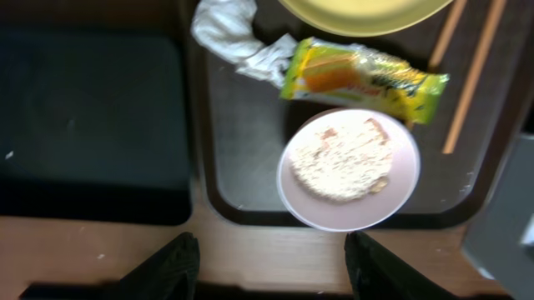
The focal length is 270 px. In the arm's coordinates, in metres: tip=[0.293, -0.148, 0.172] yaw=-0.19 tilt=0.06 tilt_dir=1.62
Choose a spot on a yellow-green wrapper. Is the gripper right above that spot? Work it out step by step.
Yellow-green wrapper: pixel (363, 76)
Where the gripper would land: (271, 113)
Gap right in the picture ≈ 0.080 m
Gap up in the picture ≈ 0.038 m
Picture right, in the arm's axes = (cos(yaw), sin(yaw)) = (cos(-0.19), sin(-0.19)) = (0.982, -0.189)
Picture up, in the arm's axes = (-sin(yaw), cos(yaw)) = (0.189, 0.982)
Move = gap right × picture right + gap up × picture up = 0.080 × (0.982, -0.189) + 0.038 × (0.189, 0.982) = (0.086, 0.022) m
Goal = tip + move = (0.293, -0.148) + (0.086, 0.022) = (0.379, -0.126) m
Distance to move = √(0.086² + 0.022²) = 0.089 m
Lined up (within 0.02 m)? 0.089 ≥ 0.02, so no
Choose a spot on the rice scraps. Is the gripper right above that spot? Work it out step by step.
Rice scraps: pixel (338, 162)
Where the gripper would land: (271, 113)
Gap right in the picture ≈ 0.067 m
Gap up in the picture ≈ -0.045 m
Picture right, in the arm's axes = (cos(yaw), sin(yaw)) = (cos(-0.19), sin(-0.19)) = (0.982, -0.189)
Picture up, in the arm's axes = (-sin(yaw), cos(yaw)) = (0.189, 0.982)
Move = gap right × picture right + gap up × picture up = 0.067 × (0.982, -0.189) + (-0.045) × (0.189, 0.982) = (0.057, -0.057) m
Goal = tip + move = (0.293, -0.148) + (0.057, -0.057) = (0.350, -0.205) m
Distance to move = √(0.057² + (-0.057)²) = 0.081 m
Lined up (within 0.02 m)? 0.081 ≥ 0.02, so no
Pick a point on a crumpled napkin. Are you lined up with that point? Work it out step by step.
Crumpled napkin: pixel (229, 29)
Where the gripper would land: (271, 113)
Gap right in the picture ≈ -0.034 m
Gap up in the picture ≈ 0.074 m
Picture right, in the arm's axes = (cos(yaw), sin(yaw)) = (cos(-0.19), sin(-0.19)) = (0.982, -0.189)
Picture up, in the arm's axes = (-sin(yaw), cos(yaw)) = (0.189, 0.982)
Move = gap right × picture right + gap up × picture up = -0.034 × (0.982, -0.189) + 0.074 × (0.189, 0.982) = (-0.019, 0.079) m
Goal = tip + move = (0.293, -0.148) + (-0.019, 0.079) = (0.274, -0.069) m
Distance to move = √((-0.019)² + 0.079²) = 0.081 m
Lined up (within 0.02 m)? 0.081 ≥ 0.02, so no
